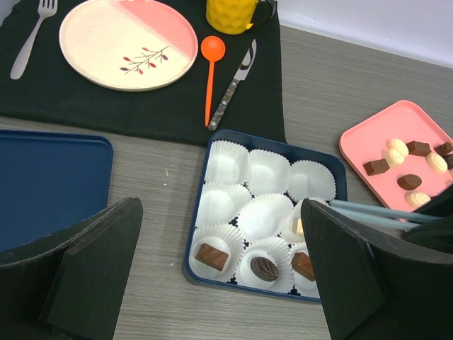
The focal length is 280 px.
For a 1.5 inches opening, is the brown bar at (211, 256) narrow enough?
yes
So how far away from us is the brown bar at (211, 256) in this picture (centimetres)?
31.9 centimetres
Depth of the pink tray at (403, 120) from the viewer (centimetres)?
50.2 centimetres
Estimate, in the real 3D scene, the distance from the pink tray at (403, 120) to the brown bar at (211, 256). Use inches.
17.0 inches
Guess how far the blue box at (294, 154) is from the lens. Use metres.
0.378 metres
